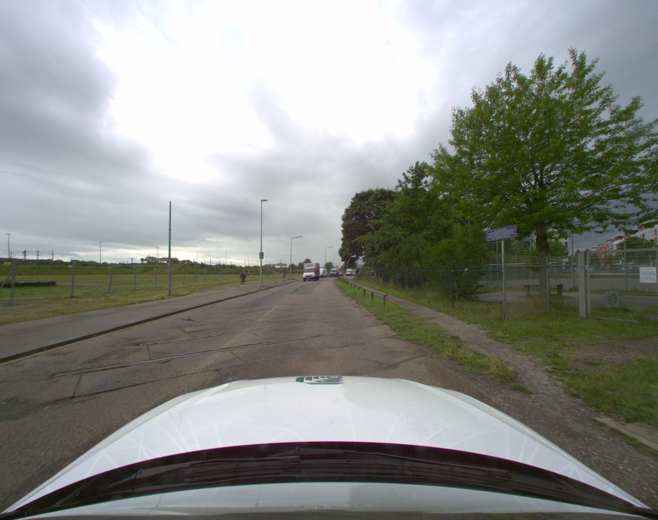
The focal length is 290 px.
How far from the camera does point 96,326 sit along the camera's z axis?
7420 millimetres

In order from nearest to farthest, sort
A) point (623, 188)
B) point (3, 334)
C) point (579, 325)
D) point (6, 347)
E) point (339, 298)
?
point (6, 347), point (3, 334), point (579, 325), point (623, 188), point (339, 298)

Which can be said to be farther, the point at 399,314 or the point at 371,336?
the point at 399,314

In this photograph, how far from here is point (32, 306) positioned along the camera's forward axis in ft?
37.5

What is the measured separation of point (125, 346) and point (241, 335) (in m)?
2.38

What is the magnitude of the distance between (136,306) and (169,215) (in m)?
6.06

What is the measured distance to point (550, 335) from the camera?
22.5 ft

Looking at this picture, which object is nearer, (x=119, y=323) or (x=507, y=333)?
(x=507, y=333)

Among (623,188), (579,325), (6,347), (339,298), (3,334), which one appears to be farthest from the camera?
(339,298)

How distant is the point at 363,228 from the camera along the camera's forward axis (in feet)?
137

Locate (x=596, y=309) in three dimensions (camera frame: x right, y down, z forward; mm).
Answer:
(8230, 1511, 9272)

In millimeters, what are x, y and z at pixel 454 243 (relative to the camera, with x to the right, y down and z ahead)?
(6855, -876, 16253)

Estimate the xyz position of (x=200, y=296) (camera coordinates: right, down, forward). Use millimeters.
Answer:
(-7602, 2149, 16452)

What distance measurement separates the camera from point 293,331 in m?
7.10

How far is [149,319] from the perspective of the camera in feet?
28.6

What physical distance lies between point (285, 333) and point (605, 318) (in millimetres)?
9505

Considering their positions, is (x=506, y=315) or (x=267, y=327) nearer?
(x=267, y=327)

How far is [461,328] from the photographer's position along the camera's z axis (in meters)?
7.81

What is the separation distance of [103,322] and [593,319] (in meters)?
14.4

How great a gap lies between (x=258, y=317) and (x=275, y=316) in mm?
587

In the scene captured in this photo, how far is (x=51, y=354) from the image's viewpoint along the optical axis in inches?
200

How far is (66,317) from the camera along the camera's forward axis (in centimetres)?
885

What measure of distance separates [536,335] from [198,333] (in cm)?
818
